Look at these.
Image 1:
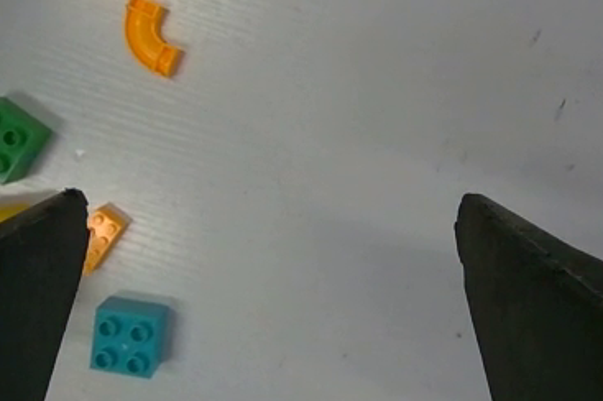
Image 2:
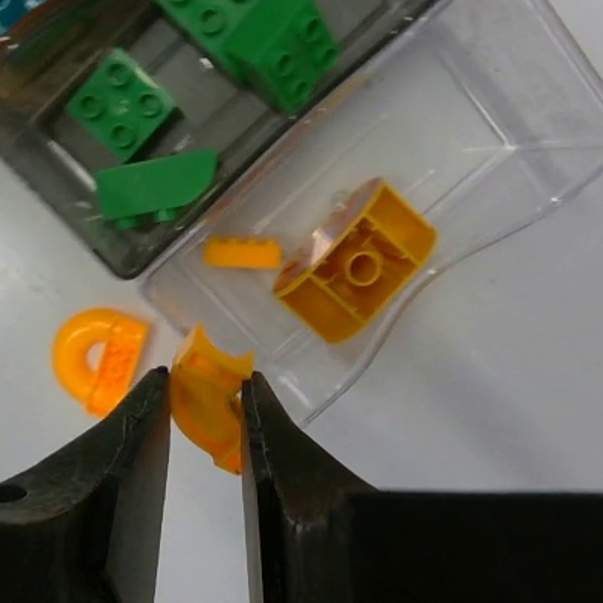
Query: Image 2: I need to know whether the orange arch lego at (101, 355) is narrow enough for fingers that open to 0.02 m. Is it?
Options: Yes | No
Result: No
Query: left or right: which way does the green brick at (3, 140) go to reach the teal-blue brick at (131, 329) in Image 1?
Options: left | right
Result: right
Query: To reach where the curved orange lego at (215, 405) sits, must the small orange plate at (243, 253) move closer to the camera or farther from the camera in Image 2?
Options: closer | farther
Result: closer
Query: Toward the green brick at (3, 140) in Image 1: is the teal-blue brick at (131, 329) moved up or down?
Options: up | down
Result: up
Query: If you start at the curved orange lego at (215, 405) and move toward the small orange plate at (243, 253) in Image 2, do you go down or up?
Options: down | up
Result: up
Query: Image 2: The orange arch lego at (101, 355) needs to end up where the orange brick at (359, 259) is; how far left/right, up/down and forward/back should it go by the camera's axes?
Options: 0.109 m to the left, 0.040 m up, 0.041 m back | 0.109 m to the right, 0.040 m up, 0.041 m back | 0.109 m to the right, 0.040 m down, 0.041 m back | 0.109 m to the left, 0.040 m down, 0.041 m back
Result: 0.109 m to the right, 0.040 m up, 0.041 m back
